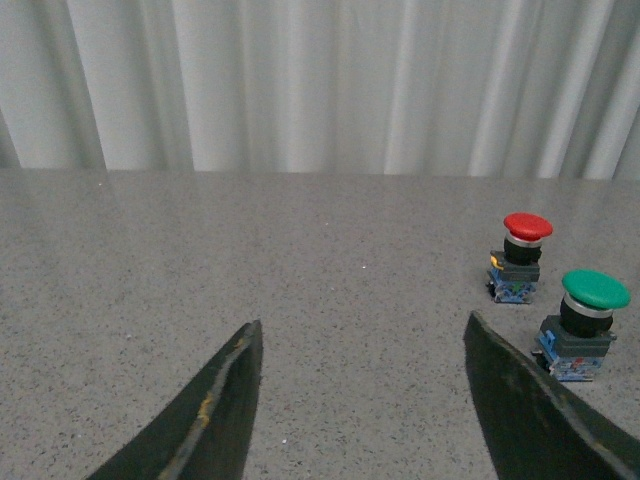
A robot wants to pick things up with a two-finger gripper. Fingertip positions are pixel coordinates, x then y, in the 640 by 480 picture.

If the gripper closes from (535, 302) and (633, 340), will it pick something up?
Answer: Yes

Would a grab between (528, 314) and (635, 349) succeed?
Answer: Yes

